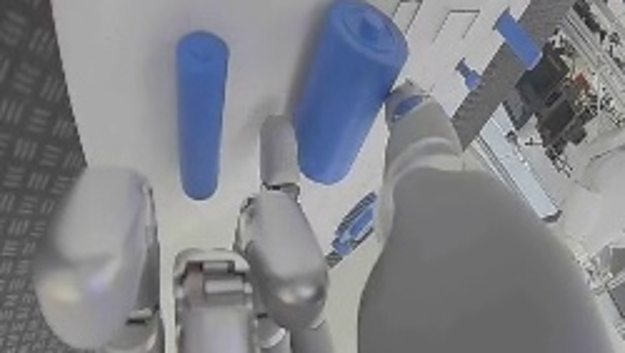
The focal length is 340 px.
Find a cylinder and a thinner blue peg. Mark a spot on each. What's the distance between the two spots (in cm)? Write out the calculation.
Cylinder: at (346, 91), depth: about 11.6 cm
Thinner blue peg: at (203, 113), depth: about 8.7 cm
Difference in the image plane: about 4.1 cm
Depth difference = 11.6 - 8.7 = 2.9 cm
Distance = sqrt(difference in the image plane^2 + depth difference^2) = sqrt(4.1^2 + 2.9^2) = 5.0 cm
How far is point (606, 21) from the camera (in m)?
2.222
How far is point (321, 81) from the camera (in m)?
0.117
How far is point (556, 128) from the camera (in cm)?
158.8
